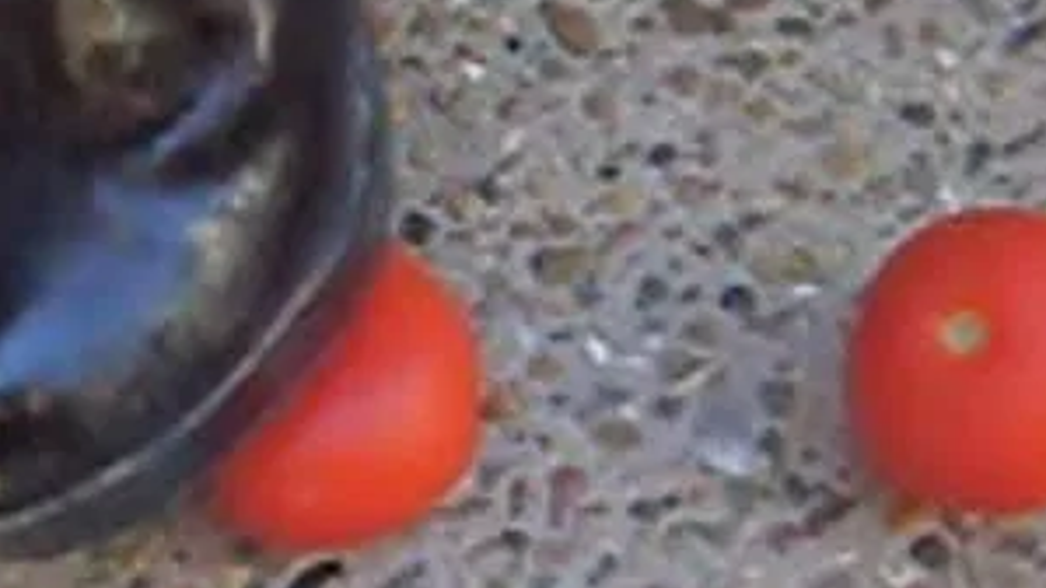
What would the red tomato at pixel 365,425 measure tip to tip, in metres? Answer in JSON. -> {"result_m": 0.07}
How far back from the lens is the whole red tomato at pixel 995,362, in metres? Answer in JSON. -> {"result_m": 1.37}
